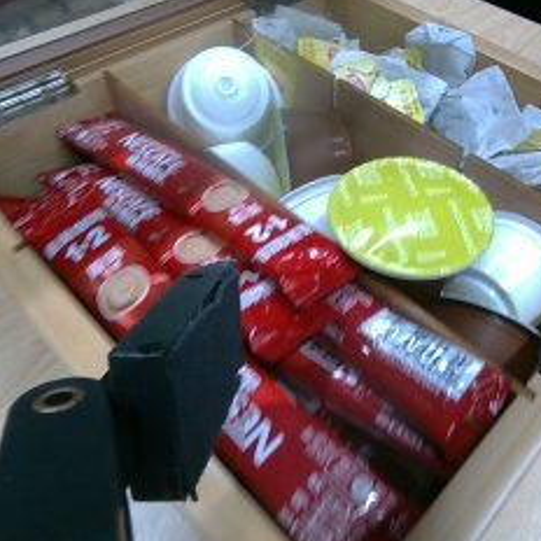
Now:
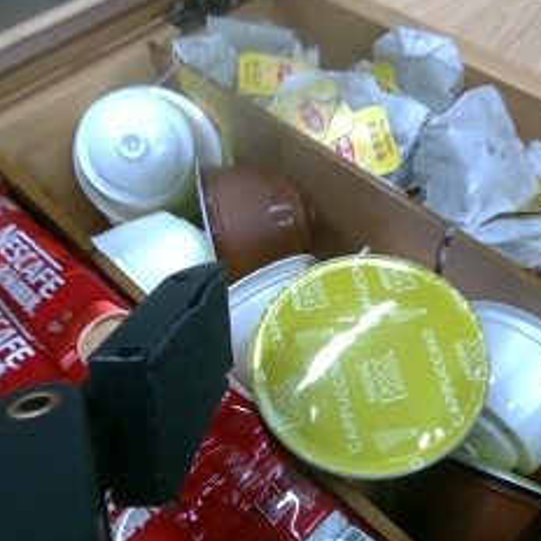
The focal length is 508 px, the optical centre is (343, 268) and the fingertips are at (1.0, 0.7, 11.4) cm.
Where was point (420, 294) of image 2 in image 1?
[446, 181]
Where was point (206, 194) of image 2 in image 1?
[283, 123]
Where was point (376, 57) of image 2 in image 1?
[407, 44]
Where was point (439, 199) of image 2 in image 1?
[456, 140]
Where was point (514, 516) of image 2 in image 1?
[508, 344]
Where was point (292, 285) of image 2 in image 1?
[355, 171]
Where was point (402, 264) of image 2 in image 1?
[433, 164]
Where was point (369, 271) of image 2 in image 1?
[410, 166]
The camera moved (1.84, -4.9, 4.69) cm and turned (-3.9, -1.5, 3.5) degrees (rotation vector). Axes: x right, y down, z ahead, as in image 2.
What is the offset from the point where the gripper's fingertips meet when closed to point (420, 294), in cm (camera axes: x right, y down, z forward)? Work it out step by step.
Same point in image 1: (446, 181)
Lens distortion: small
With the camera's turn undone = (446, 181) rotated by (3.9, 1.5, -3.5) degrees = (455, 138)
Shift in y = 138 - 294 = -156 px
Pixels from centre = 138 - 268 = -130 px
Depth = (focal length * move down - pixels from centre * move ahead) / shift = (508 * (-4.9) - (-130) * 4.69) / (-156) = (-2489.2 - (-609.7)) / (-156) = -1879.5 / (-156) = 12.0 cm
Right of the camera = (x - centre x) * depth / focal length = (420 - 343) * 12.0 / 508 = 1.8 cm
Down from the camera = (y - centre y) * depth / focal length = (294 - 268) * 12.0 / 508 = 0.6 cm
From the fingertips = (right, down, depth) - fingertips = (1.8, 0.6, 12.0) - (1.0, 0.7, 11.4) = (0.8, -0.1, 0.6) cm
If I closed now, would that point be between the fingertips? maybe
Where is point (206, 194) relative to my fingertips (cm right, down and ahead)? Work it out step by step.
Same point in image 1: (283, 123)
Lens distortion: small
With the camera's turn undone = (283, 123) rotated by (3.9, 1.5, -3.5) degrees = (285, 89)
Shift in y = 89 - 194 = -105 px
Pixels from centre = 89 - 268 = -179 px
Depth = (focal length * move down - pixels from centre * move ahead) / shift = (508 * (-4.9) - (-179) * 4.69) / (-105) = (-2489.2 - (-839.51)) / (-105) = -1649.69 / (-105) = 15.7 cm
Right of the camera = (x - centre x) * depth / focal length = (206 - 343) * 15.7 / 508 = -4.2 cm
Down from the camera = (y - centre y) * depth / focal length = (194 - 268) * 15.7 / 508 = -2.3 cm
From the fingertips = (right, down, depth) - fingertips = (-4.2, -2.3, 15.7) - (1.0, 0.7, 11.4) = (-5.2, -3.0, 4.3) cm
If I closed now, would that point be between the fingertips? no
